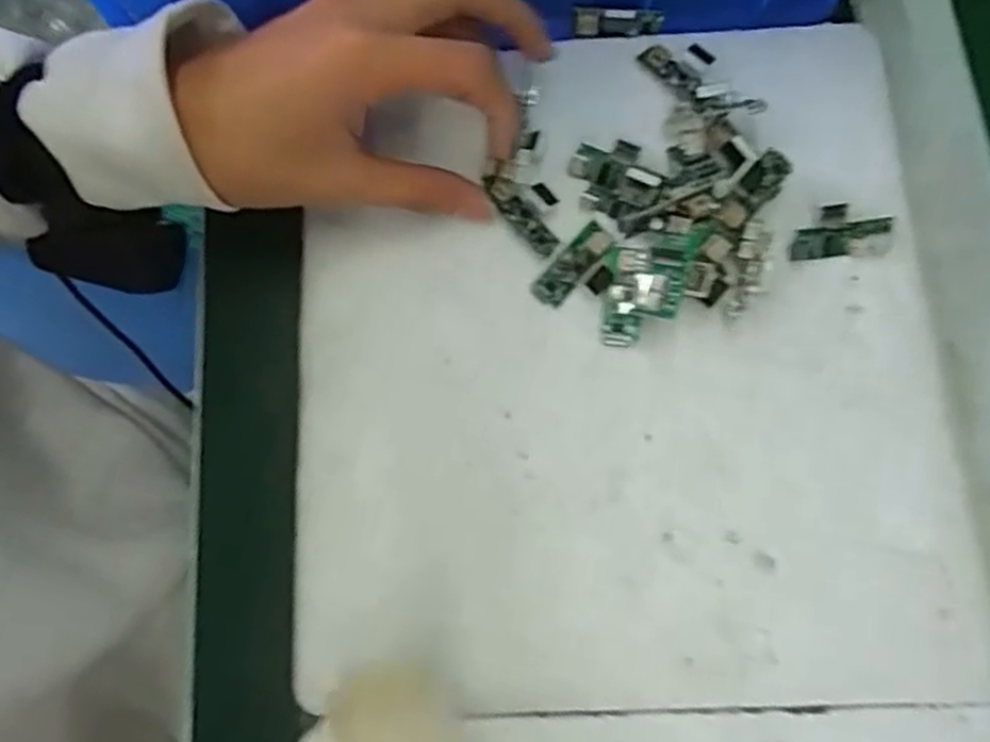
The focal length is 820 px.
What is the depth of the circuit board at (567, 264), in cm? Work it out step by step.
Edge pixels: (538, 301), (608, 232)
Physical span ≈ 3.9 cm
Span in pixels = √((608 - 538)² + (301 - 232)²) = 98 px
Depth = focal length · physical span / span in pixels = 820 · 3.9 / 98 = 32.6 cm
